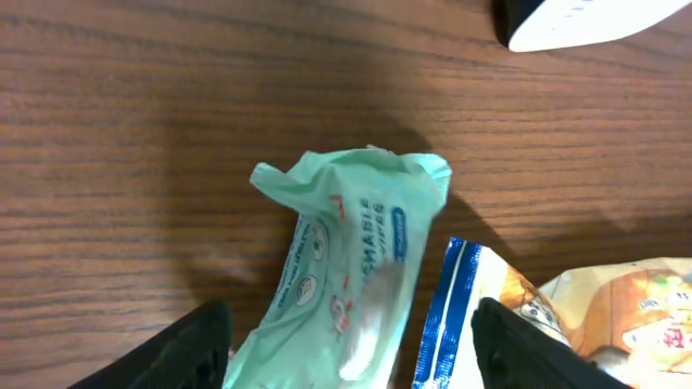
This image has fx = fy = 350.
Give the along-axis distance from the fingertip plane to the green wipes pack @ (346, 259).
1.1 cm
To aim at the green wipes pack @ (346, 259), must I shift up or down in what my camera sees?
up
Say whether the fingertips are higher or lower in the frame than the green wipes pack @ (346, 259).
lower
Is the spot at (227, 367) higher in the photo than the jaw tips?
no
